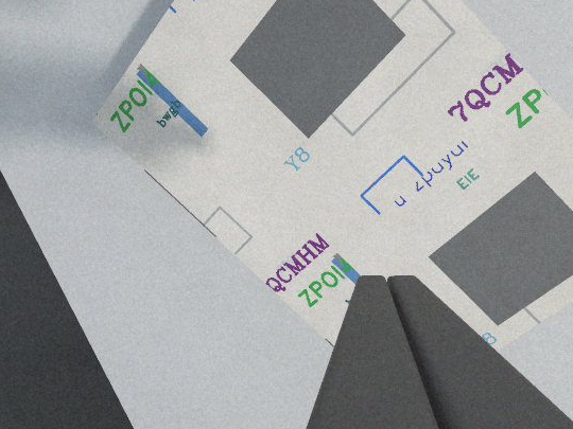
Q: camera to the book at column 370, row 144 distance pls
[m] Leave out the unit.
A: 0.171
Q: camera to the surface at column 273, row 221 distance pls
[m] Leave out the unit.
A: 0.192
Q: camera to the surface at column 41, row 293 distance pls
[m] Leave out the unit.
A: 1.167
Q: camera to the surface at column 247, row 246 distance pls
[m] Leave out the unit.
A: 0.199
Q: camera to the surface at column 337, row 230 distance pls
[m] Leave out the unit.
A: 0.186
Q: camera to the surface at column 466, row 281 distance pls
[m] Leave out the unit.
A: 0.179
